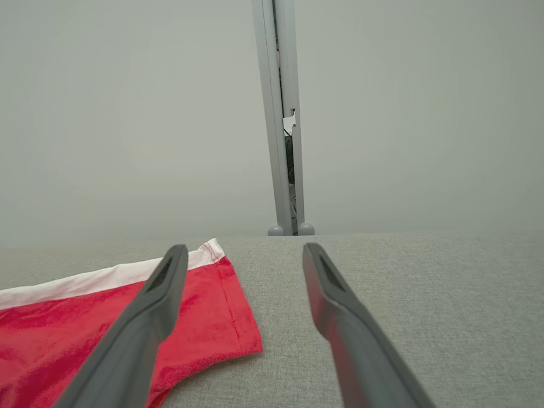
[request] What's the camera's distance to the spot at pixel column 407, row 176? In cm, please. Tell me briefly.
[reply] Approximately 63.1 centimetres.
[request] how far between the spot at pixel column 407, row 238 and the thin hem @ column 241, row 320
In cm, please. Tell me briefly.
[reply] About 25.0 centimetres.
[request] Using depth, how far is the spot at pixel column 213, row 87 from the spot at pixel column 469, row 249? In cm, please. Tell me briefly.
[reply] Approximately 51.4 centimetres.
